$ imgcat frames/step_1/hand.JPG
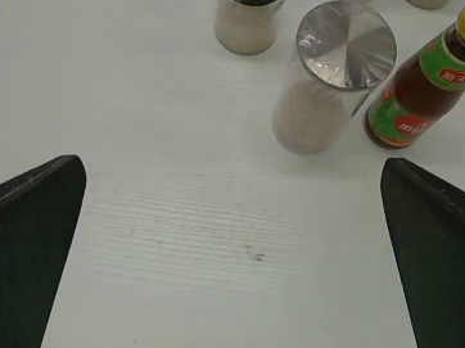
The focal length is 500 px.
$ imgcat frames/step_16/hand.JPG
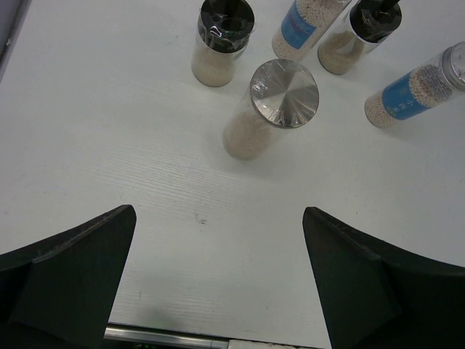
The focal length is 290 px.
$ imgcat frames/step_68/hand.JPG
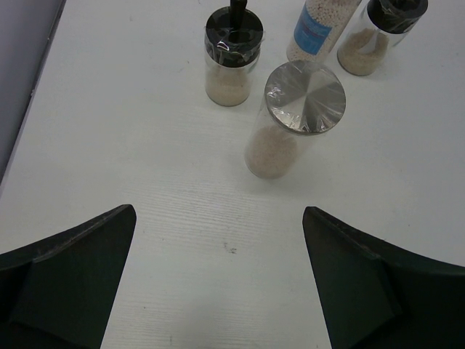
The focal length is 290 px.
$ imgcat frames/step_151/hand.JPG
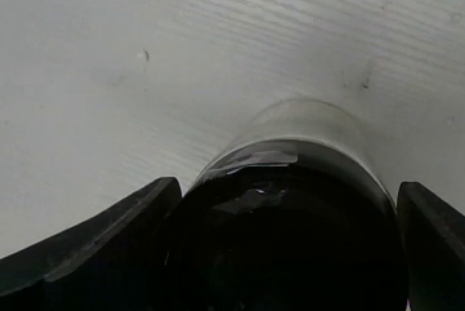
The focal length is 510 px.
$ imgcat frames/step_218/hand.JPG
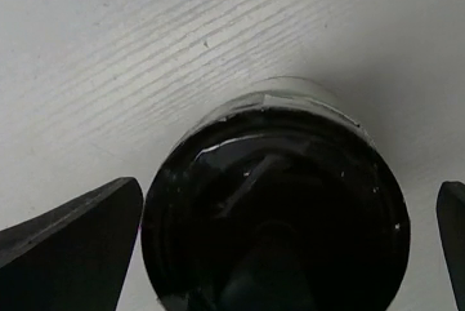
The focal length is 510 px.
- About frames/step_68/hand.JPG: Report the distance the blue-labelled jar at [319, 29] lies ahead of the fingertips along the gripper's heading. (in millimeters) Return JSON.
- {"estimate_mm": 273}
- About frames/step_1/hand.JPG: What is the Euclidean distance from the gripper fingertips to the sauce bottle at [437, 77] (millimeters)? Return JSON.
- {"estimate_mm": 245}
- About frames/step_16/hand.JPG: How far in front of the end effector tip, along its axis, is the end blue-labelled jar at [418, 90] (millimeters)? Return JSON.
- {"estimate_mm": 238}
